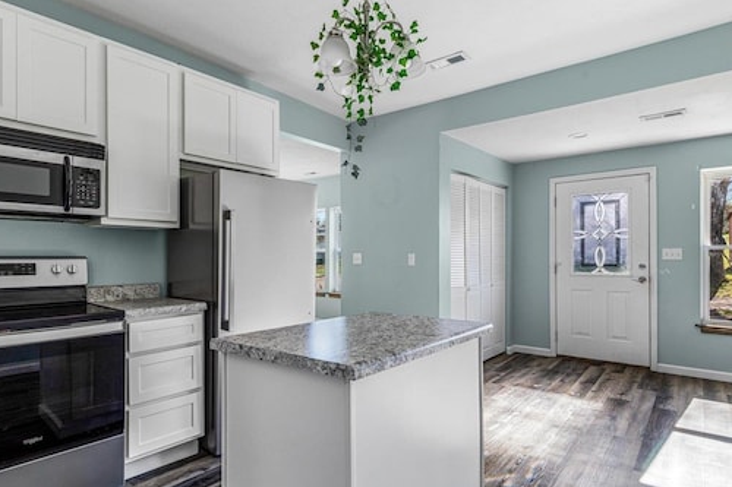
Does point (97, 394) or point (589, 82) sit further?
point (589, 82)

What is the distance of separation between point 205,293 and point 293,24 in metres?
1.69

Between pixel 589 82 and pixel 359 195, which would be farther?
pixel 359 195

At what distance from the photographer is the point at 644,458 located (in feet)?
8.78

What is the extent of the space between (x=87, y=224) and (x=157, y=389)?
1.03 meters

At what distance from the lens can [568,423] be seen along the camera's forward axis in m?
3.24

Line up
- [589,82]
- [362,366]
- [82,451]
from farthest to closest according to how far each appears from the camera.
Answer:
1. [589,82]
2. [82,451]
3. [362,366]

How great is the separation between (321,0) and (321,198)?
4.80 meters

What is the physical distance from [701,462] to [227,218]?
302cm

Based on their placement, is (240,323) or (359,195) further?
(359,195)

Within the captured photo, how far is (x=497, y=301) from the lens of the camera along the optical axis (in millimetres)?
5323

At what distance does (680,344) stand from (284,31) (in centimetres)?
453

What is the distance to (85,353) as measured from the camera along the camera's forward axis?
2.14 metres

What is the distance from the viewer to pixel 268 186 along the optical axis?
2.93 m

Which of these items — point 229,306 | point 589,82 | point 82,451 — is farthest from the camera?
point 589,82

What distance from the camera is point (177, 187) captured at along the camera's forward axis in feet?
9.24

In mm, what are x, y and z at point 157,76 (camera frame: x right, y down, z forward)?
(-1200, -955, 2693)

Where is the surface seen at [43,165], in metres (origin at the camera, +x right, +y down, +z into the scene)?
(-1.56, -0.37, 2.24)

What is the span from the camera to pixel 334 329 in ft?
5.81

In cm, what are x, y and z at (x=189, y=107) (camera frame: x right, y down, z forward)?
(-108, -83, 285)

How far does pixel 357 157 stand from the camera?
4.76 meters

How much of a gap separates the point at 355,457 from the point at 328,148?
12.1 ft

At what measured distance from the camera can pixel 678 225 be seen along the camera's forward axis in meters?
4.59
